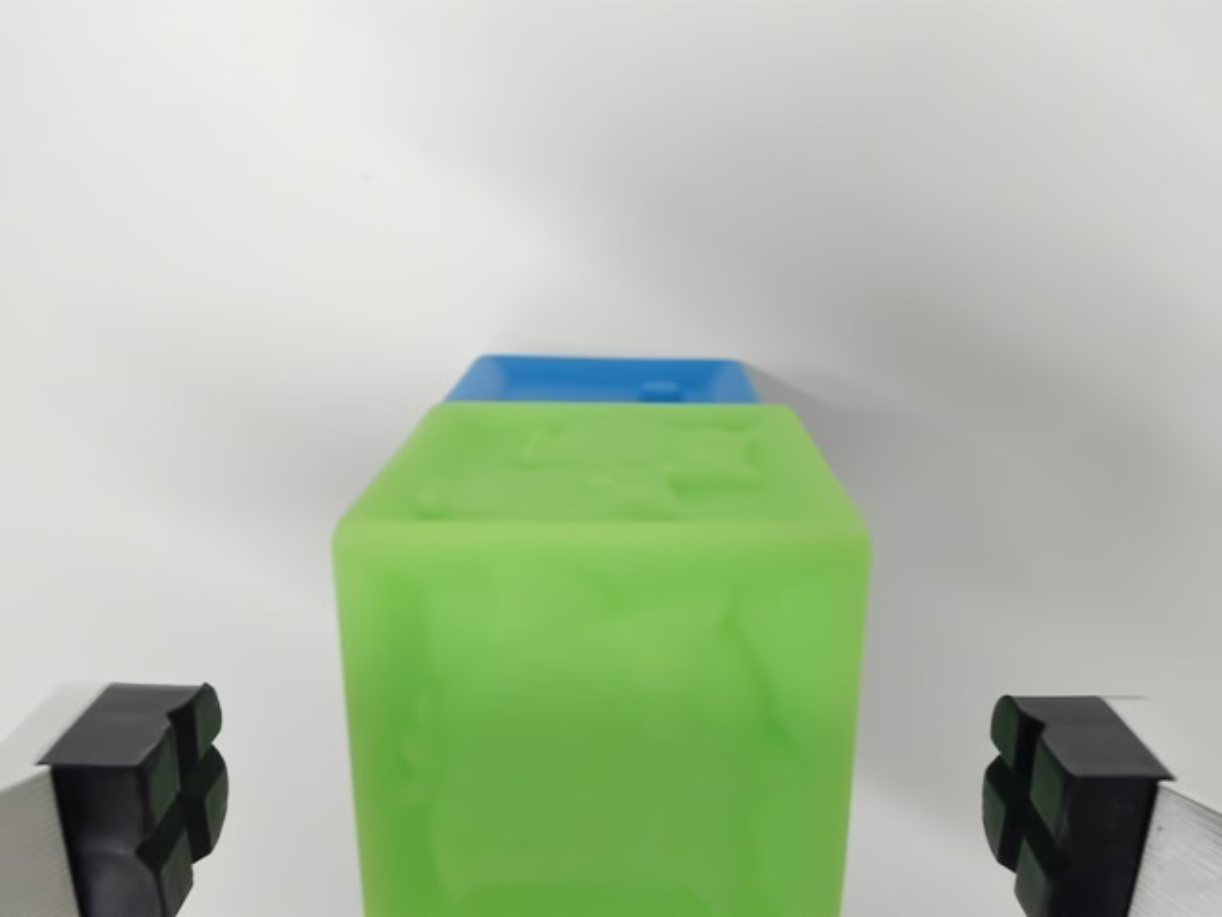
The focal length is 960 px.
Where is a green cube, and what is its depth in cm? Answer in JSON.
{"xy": [604, 600], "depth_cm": 9.9}
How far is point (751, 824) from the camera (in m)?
0.107
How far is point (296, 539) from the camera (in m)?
0.206
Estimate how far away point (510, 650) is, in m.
0.100
